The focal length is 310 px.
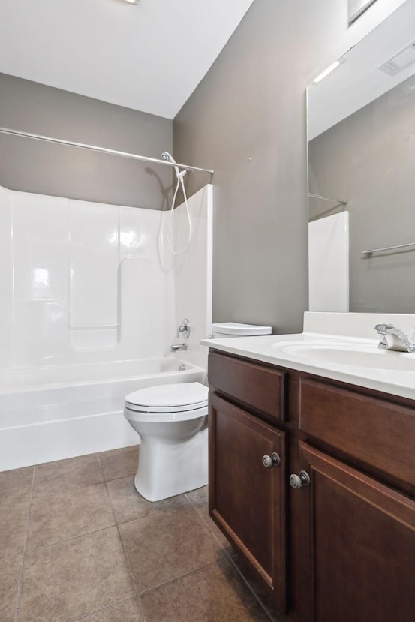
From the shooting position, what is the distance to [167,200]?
2.98 m

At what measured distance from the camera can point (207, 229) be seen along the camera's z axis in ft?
7.48

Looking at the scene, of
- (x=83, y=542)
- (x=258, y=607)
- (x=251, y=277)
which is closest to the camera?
(x=258, y=607)

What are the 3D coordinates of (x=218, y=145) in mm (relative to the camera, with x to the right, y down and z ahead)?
(74, -1182, 2193)

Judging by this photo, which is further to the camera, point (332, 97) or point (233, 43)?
point (233, 43)

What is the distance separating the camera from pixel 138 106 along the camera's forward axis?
2.76 metres

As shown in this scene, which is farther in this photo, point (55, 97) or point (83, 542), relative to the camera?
point (55, 97)

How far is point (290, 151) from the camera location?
1534 millimetres

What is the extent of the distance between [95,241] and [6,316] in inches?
36.0

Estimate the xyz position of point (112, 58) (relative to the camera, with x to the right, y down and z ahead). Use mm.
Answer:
(-700, -1858, 2202)

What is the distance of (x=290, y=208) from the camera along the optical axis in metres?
1.55

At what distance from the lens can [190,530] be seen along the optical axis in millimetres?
1360

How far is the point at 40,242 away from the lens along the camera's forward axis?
97.2 inches

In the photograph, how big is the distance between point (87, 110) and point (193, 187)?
118 cm

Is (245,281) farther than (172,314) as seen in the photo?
No

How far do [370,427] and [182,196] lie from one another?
2580mm

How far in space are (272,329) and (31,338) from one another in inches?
74.9

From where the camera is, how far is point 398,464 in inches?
21.6

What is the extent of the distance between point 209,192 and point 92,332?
59.5 inches

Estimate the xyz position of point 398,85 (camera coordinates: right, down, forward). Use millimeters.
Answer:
(647, -765, 1053)

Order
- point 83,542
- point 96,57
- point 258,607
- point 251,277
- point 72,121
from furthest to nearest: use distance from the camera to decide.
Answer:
1. point 72,121
2. point 96,57
3. point 251,277
4. point 83,542
5. point 258,607

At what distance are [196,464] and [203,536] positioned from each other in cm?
36

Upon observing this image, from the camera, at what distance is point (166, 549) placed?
1249mm
